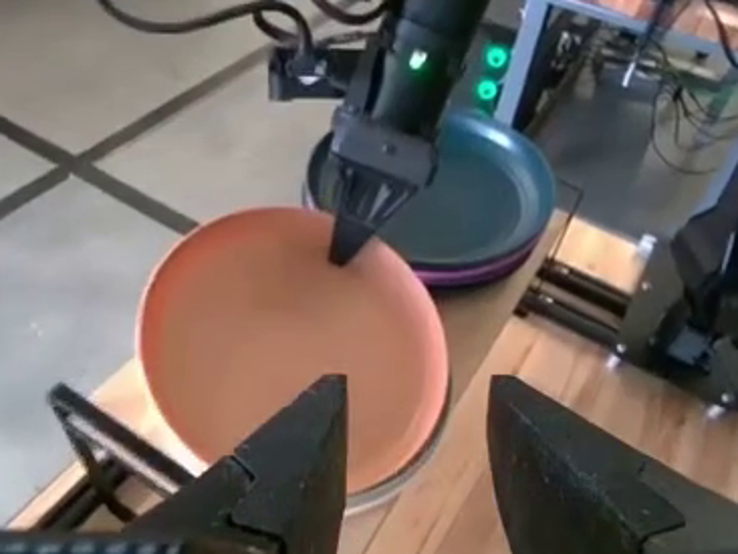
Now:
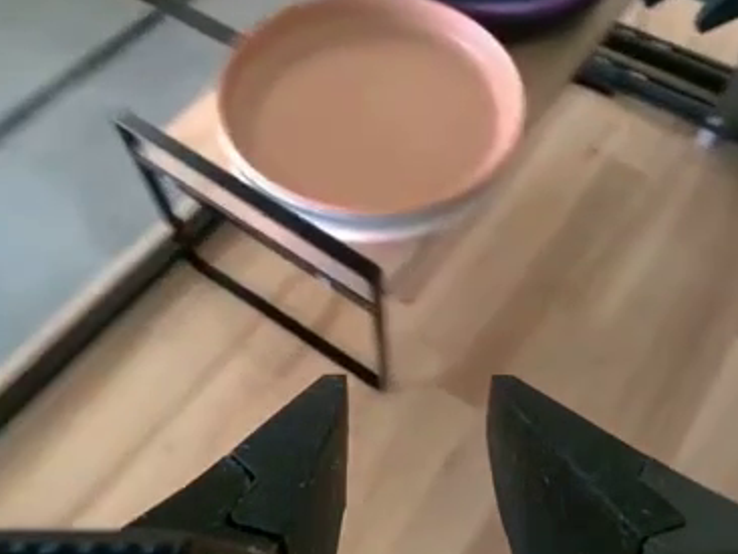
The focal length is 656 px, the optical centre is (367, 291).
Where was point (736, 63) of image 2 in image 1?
[630, 289]
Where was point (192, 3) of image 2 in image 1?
[97, 164]
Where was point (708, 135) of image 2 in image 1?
[615, 360]
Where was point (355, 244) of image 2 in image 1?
hidden
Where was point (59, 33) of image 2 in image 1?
out of view
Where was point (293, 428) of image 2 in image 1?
on the gripper
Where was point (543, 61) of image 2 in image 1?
[475, 317]
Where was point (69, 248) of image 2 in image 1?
out of view
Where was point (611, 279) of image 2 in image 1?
hidden
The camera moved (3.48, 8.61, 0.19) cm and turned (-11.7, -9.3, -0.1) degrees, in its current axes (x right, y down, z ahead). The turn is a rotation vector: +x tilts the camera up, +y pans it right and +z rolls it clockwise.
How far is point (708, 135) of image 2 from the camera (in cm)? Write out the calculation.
In image 1: (615, 360)
Lens distortion: small
Corrected for the turn = (615, 360) rotated by (11.7, 9.3, 0.1) degrees = (746, 226)
Parallax in y = 226 - 135 = 91 px
Pixels from centre = 226 - 291 = -65 px
Depth = (focal length * move down - pixels from centre * move ahead) / parallax = (656 * 8.61 - (-65) * 0.19) / 91 = (5648.16 - (-12.35)) / 91 = 5660.51 / 91 = 62.2 cm
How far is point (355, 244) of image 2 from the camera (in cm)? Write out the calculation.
In image 1: hidden, so can't triangulate
Depth ≈ 38.3 cm
